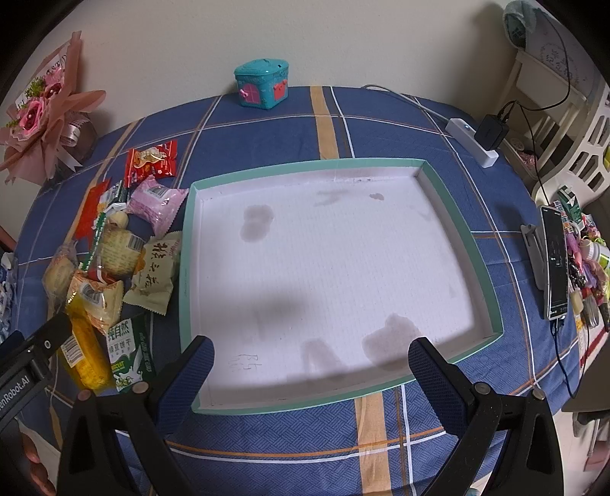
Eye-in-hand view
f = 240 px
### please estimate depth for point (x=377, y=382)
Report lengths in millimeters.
Roughly 171 millimeters from the viewpoint.

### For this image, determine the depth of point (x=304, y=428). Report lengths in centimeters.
Roughly 16.2 centimeters from the viewpoint.

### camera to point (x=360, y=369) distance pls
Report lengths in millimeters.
It's 184 millimeters away.

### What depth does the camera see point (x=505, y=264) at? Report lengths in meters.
Maybe 0.231 meters.

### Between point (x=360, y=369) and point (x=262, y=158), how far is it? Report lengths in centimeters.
My estimate is 27.1 centimeters.

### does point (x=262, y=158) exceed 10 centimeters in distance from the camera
yes

